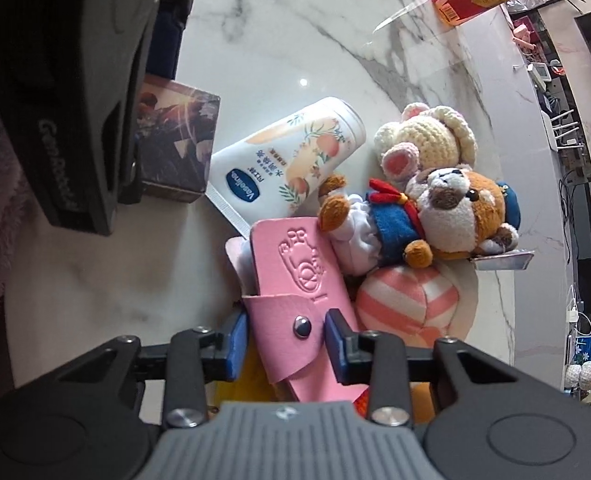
Operator: Find the difference in distance from the camera, the spot at (427,97) versus the spot at (411,241).
Robot: 0.125 m.
Operator: What's the spatial distance between the spot at (492,257) and the spot at (402,10)?
Robot: 0.285 m.
Operator: distance from camera to the spot at (402,10)?
Robot: 0.301 m.
Operator: The spot at (492,257) or the spot at (55,251), which one's closer?
Robot: The spot at (55,251).
Operator: How far away does the spot at (344,95) sit from the point where this was shot?
Robot: 0.228 m.
Operator: Camera-to-spot at (198,271) range?
Robot: 0.159 m.
